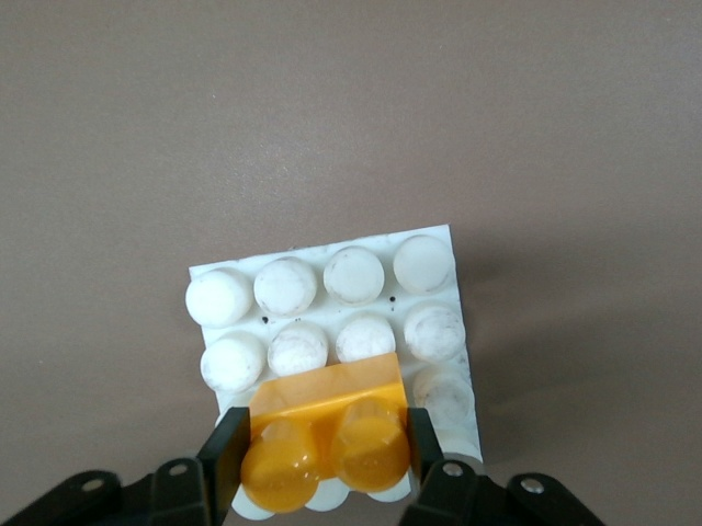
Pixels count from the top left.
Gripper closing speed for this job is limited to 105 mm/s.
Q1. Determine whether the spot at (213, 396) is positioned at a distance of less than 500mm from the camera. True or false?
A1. True

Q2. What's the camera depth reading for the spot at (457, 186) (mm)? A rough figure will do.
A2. 205mm

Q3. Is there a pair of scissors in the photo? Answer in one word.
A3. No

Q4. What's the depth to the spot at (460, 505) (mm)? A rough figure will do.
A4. 96mm

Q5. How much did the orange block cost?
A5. I can't tell the orange block's price from the photo.

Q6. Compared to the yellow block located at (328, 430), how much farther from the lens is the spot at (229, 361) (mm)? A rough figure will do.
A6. 47mm

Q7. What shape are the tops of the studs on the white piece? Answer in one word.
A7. Round

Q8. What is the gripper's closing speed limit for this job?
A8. The gripper's closing speed limit is 105 mm/s.

